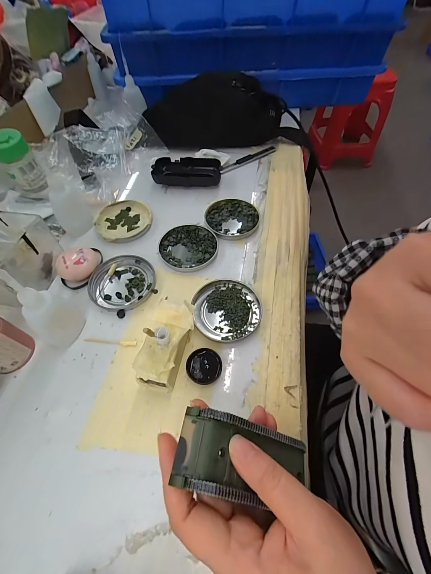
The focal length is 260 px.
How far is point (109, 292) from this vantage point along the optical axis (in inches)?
12.56

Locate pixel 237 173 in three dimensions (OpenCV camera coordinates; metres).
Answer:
(0.040, -0.205, 0.466)

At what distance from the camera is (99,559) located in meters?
0.193

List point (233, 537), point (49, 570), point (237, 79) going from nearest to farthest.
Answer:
point (233, 537) < point (49, 570) < point (237, 79)

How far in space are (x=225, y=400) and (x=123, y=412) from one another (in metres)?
0.098

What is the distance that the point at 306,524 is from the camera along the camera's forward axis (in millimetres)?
136

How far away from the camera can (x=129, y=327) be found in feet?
0.968

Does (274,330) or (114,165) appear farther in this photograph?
(114,165)

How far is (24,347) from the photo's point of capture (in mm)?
267

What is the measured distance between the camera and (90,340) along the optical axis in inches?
11.30

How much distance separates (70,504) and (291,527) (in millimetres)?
180

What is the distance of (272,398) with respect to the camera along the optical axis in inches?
9.92

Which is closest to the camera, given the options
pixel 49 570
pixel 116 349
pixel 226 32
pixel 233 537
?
pixel 233 537

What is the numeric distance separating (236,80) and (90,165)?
280 mm

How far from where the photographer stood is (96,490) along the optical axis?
0.216 metres

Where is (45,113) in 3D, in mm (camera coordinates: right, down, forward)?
(-322, -329, 492)

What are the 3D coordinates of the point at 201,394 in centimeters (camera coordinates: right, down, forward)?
(-1.4, 10.5, 25.5)

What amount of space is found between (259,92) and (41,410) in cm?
54.1

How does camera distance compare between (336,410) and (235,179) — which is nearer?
(336,410)

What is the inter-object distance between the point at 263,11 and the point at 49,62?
0.403 metres

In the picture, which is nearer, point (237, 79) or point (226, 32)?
point (237, 79)

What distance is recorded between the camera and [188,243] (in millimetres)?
358

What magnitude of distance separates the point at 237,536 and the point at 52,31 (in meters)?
0.763
